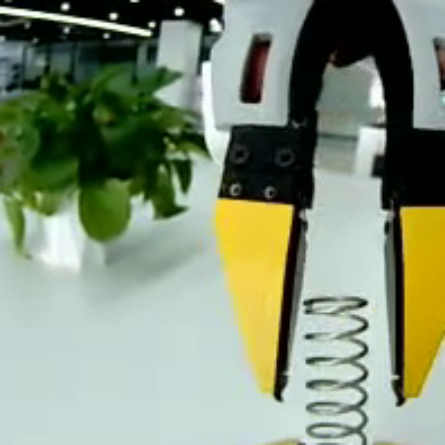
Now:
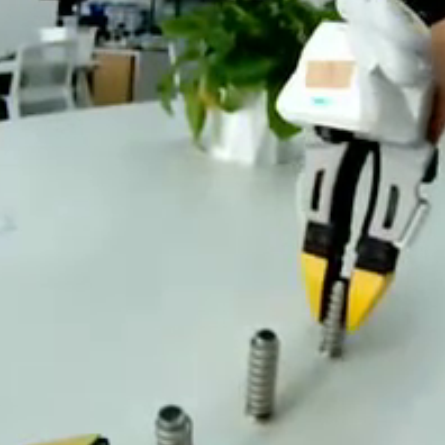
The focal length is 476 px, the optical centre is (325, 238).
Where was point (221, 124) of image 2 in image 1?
[43, 228]
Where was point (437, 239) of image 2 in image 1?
hidden
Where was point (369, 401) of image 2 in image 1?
out of view
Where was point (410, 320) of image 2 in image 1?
out of view
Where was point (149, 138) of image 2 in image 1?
out of view
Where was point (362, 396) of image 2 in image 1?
out of view
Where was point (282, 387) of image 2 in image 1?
out of view
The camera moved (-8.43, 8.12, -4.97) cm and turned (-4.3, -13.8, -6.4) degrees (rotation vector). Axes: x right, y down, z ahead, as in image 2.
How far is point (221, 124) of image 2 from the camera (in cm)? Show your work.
Same point in image 1: (43, 228)
Lens distortion: too large to triangulate
Estimated depth ≈ 74.1 cm
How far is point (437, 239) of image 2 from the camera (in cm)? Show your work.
Same point in image 1: hidden, so can't triangulate
Estimated depth ≈ 56.0 cm
